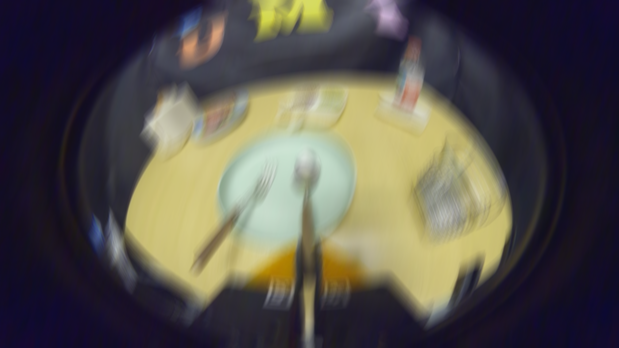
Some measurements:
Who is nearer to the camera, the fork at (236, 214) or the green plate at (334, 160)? the fork
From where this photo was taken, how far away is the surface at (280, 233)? 0.172 m
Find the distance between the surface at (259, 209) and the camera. 0.200 m
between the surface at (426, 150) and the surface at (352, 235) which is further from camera the surface at (426, 150)
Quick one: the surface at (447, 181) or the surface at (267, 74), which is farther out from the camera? the surface at (267, 74)
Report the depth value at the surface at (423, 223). 0.162 m
